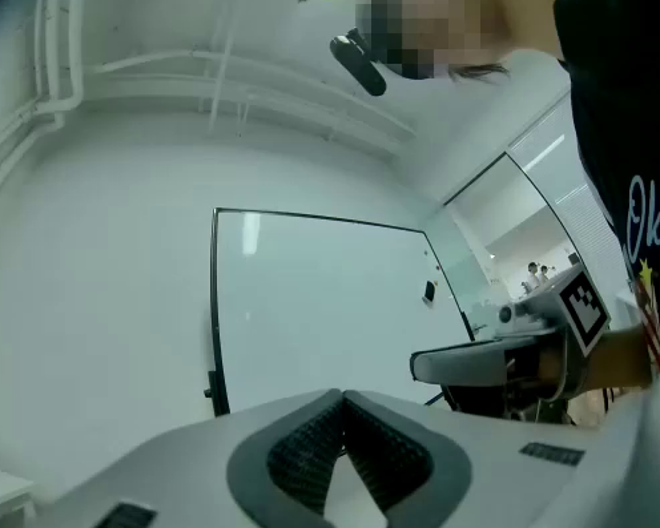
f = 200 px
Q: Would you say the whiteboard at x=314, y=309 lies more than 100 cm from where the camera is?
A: No
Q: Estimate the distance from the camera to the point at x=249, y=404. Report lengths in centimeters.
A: 37.9
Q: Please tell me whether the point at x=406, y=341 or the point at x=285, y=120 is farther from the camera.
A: point at x=285, y=120
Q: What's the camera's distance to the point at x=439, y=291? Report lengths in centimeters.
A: 88.5
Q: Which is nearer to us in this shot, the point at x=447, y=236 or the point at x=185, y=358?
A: point at x=185, y=358
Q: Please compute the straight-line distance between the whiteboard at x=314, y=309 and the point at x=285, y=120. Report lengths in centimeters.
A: 191.6
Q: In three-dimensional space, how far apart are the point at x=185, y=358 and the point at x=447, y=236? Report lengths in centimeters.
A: 212.7
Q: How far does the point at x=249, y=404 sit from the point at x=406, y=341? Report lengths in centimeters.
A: 53.9
